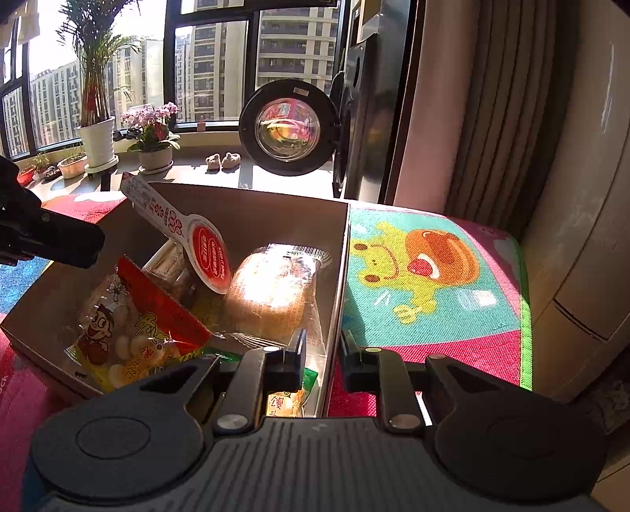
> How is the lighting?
Bright daylight comes in through the windows, leaving some areas on the right in shadow.
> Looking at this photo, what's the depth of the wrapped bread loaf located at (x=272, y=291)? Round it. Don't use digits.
Nineteen centimetres
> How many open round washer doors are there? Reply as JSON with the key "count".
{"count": 1}
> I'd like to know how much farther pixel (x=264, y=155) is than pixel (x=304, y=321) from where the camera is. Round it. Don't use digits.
One hundred nineteen centimetres
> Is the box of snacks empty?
No, the box has several packaged items in it.
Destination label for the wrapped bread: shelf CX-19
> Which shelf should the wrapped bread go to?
Shelf CX-19
